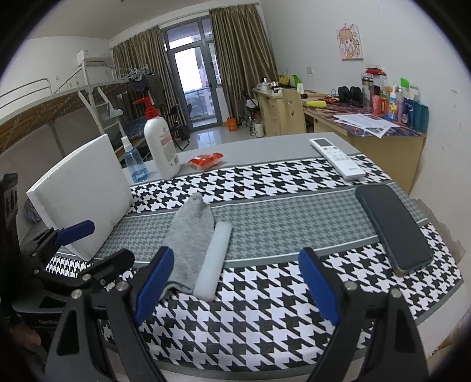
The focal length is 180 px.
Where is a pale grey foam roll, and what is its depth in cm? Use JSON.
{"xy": [213, 259], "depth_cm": 19.6}
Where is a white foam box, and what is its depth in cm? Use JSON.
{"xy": [82, 193], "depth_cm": 21.6}
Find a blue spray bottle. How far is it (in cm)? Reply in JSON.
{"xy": [134, 162], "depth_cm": 40.3}
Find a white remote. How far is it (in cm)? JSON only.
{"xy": [336, 158], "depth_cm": 30.7}
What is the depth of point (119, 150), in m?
1.747
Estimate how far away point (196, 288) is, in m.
0.167
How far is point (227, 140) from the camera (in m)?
2.855
